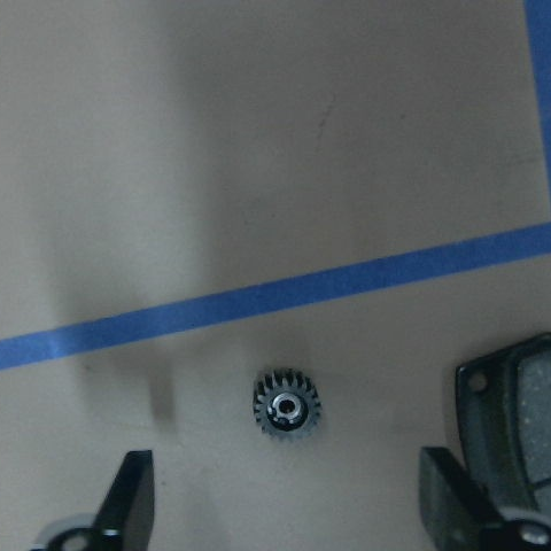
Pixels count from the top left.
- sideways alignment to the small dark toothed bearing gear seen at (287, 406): 2 millimeters to the right.
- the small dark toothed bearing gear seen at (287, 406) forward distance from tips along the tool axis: 15 millimeters.
